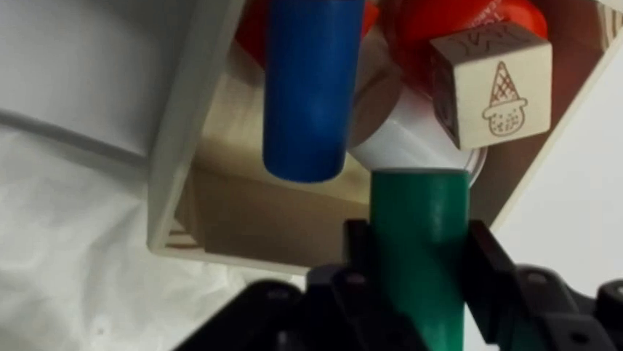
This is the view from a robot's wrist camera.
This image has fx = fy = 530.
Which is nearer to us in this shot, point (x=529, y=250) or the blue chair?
No blue chair in this image
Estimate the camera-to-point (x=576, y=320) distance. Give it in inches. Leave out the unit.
4.0
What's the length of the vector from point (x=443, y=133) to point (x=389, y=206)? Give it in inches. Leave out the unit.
2.6
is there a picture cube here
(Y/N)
Y
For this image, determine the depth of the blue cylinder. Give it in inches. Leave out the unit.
6.5
